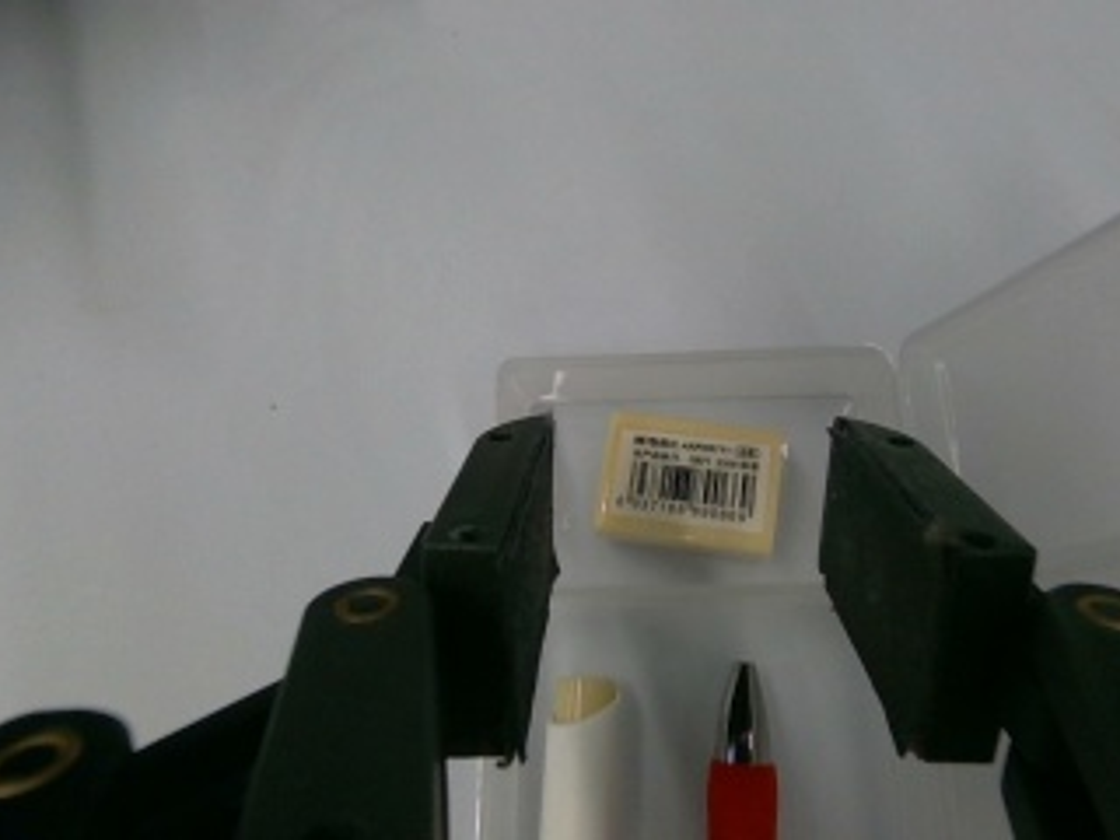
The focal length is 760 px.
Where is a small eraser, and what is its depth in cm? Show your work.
Pixel: (691, 474)
Edges: (602, 471), (779, 497)
Apparent span = √((779 - 602)² + (497 - 471)²) = 179 px
Actual span ≈ 3.2 cm
Distance = focal length · actual span / apparent span = 760 · 3.2 / 179 = 13.6 cm
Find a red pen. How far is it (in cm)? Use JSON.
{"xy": [743, 771], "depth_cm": 12.3}
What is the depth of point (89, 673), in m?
0.149
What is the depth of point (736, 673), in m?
0.132
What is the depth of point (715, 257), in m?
0.168
